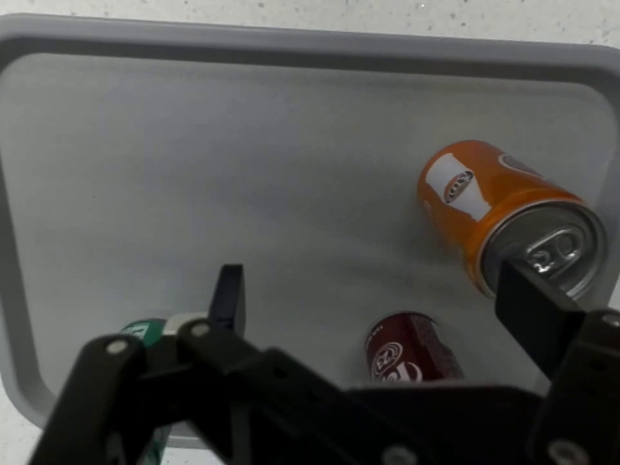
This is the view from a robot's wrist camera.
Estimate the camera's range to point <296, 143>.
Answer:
around 28.7 centimetres
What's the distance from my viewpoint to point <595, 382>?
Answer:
around 8.8 centimetres
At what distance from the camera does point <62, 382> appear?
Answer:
around 35.4 centimetres
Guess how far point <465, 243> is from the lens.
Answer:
around 21.6 centimetres
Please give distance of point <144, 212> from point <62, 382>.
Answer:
around 16.2 centimetres
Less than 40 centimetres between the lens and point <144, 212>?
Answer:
yes
